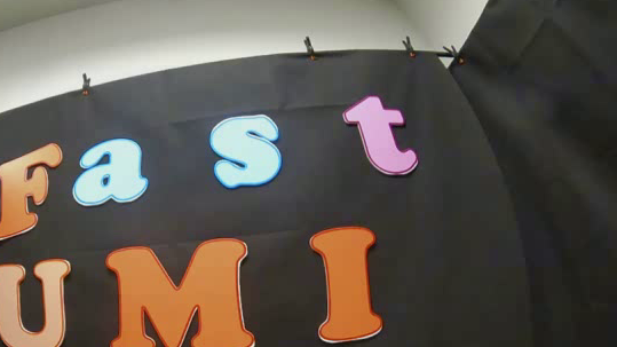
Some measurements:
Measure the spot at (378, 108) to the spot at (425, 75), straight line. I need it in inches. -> 11.7
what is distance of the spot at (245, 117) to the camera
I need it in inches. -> 41.6
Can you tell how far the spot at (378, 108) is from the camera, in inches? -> 44.1
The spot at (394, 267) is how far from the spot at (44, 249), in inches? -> 36.3
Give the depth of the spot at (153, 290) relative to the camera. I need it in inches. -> 30.1
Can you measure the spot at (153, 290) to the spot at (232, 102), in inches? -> 25.9
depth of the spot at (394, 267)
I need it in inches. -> 34.0
